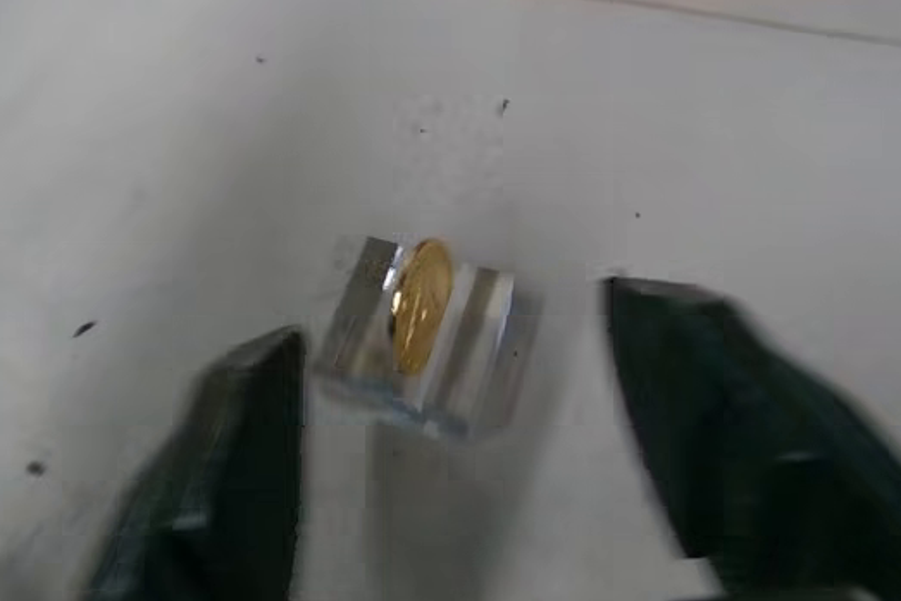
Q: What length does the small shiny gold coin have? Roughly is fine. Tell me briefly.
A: The real-world length of the small shiny gold coin comes to approximately 25 mm.
